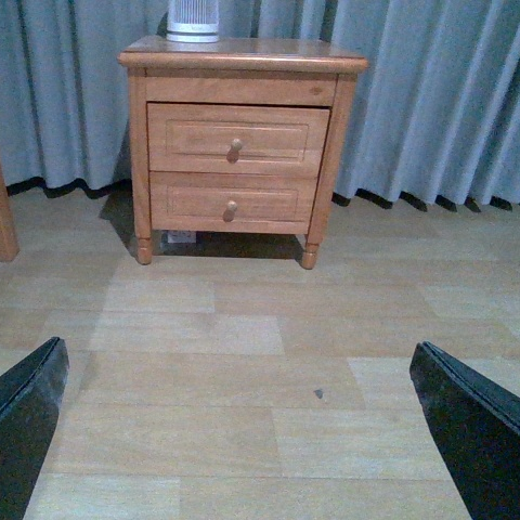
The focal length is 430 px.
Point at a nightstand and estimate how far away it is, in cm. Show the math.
Position in the image: (238, 121)
Endpoints: (131, 149), (339, 154)
Size in pixels = sqrt((339 - 131)^2 + (154 - 149)^2) = 208 px
Real size: about 43.2 cm
Depth = focal length * real size / size in pixels = 430 * 43.2 / 208 = 89.3 cm
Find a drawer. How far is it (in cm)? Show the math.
Position in the image: (193, 138)
Endpoints: (148, 136), (323, 143)
Size in pixels = sqrt((323 - 148)^2 + (143 - 136)^2) = 175 px
Real size: about 36.0 cm
Depth = focal length * real size / size in pixels = 430 * 36.0 / 175 = 88.5 cm
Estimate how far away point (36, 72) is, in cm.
110.8
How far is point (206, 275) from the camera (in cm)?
106.5
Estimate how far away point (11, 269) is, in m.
1.057
